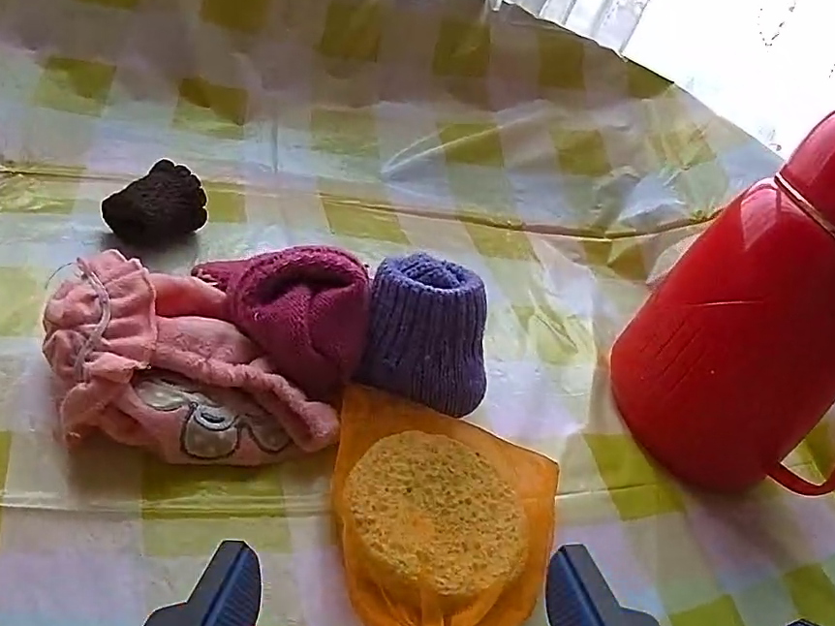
### To carry the red thermos jug over to the maroon sock at <305, 312>, should the arm head toward the right side of the frame?
no

### Suppose the picture is reflected across a vertical line. Would the purple sock at <426, 336> then sit to the left or right of the red thermos jug?
right

### Splitting the image down the middle and listing items per half, on which half's list, right or left, does the pink cloth at <160, 370> appear?
left

